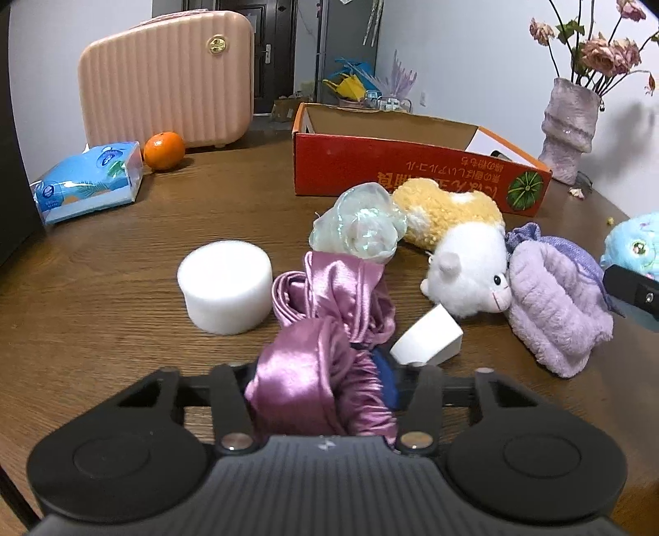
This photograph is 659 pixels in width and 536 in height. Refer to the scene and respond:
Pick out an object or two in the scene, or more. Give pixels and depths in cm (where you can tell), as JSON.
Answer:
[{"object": "open red cardboard box", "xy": [404, 169], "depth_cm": 31.0}, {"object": "pink satin scrunchie", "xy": [325, 330], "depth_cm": 9.9}, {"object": "pink suitcase", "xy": [164, 78], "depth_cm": 35.3}, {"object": "blue tissue pack", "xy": [88, 181], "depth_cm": 26.4}, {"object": "wooden table", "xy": [103, 313], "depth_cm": 18.3}, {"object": "lilac fuzzy band", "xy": [552, 297]}]

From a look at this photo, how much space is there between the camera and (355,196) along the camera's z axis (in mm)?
202

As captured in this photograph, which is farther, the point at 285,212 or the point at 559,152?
the point at 559,152

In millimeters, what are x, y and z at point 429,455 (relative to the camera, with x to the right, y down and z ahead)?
(22, 39, 56)

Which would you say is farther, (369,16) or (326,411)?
(369,16)

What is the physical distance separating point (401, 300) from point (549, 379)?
124mm

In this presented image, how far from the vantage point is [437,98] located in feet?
4.905

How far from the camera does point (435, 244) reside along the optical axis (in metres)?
0.238

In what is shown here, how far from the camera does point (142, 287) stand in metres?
0.207

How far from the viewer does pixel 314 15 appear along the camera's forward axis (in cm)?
328.3

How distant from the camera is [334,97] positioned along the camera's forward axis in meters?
2.599

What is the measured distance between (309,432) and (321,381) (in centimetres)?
1.9

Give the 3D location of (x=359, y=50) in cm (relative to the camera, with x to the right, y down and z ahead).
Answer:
(30.5, -215.6, 237.0)

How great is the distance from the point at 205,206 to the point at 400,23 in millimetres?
2513

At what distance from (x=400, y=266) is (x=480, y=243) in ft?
0.233

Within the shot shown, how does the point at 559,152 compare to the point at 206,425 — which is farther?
the point at 559,152

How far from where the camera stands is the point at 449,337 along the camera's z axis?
14.8 centimetres

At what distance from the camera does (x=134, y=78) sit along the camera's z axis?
33.8 cm
